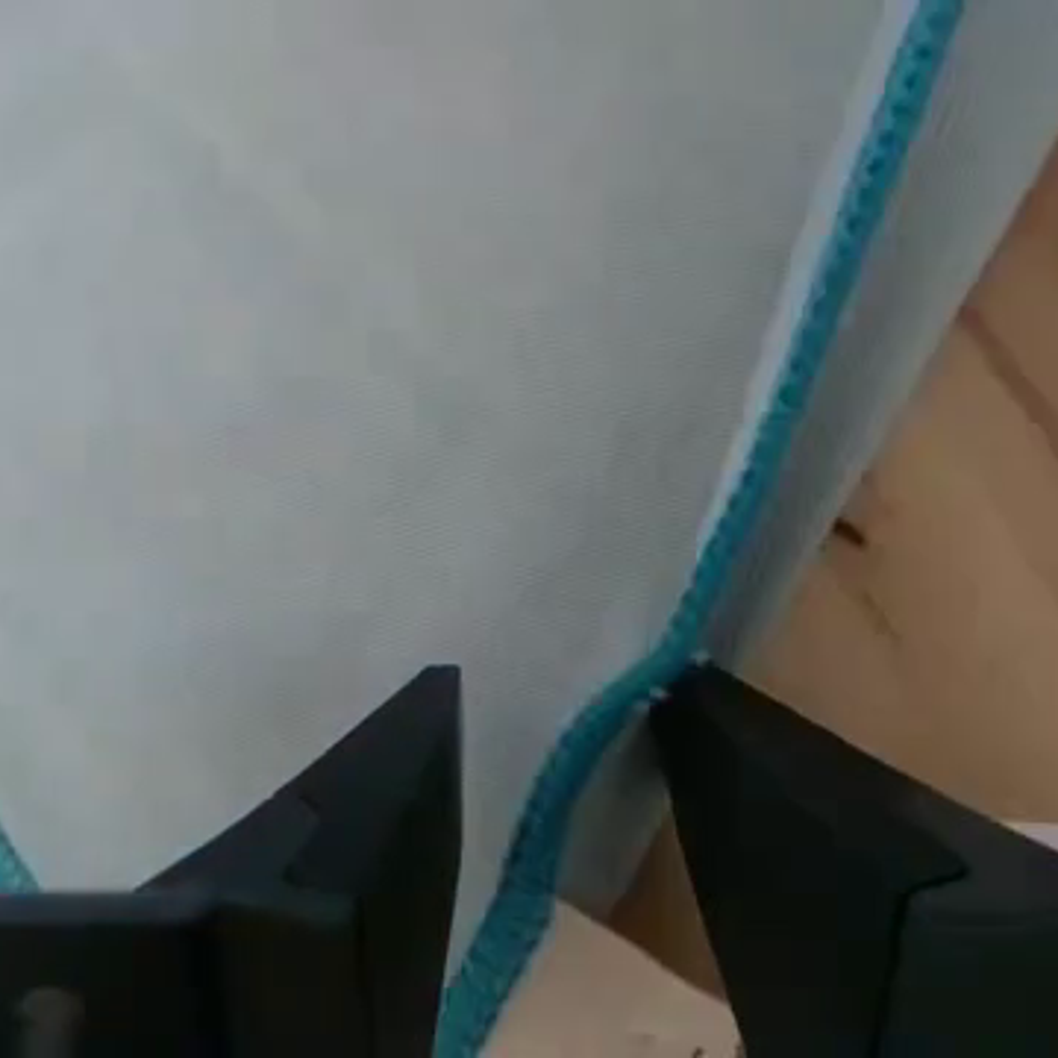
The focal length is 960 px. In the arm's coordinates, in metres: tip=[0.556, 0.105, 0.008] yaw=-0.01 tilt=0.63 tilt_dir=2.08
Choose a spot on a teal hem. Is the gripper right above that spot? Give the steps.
Teal hem: pixel (697, 589)
Where the gripper would land: (566, 705)
Offset right in the image ≈ 0.016 m
Offset up in the image ≈ 0.013 m
Image right, in the arm's axes = (cos(yaw), sin(yaw)) = (cos(-0.01), sin(-0.01)) = (1.000, -0.010)
Image up, in the arm's axes = (-sin(yaw), cos(yaw)) = (0.010, 1.000)
Move = offset right * image right + offset up * image up = 0.016 * (1.000, -0.010) + 0.013 * (0.010, 1.000) = (0.016, 0.013) m
New position = tip + move = (0.556, 0.105) + (0.016, 0.013) = (0.572, 0.118) m
Distance to move = sqrt(0.016^2 + 0.013^2) = 0.021 m
Lined up (within 0.02 m)? 0.021 >= 0.02, so no
